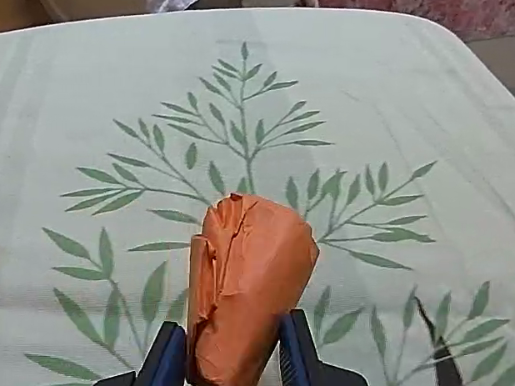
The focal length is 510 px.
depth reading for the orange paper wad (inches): 4.9
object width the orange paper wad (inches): 0.9
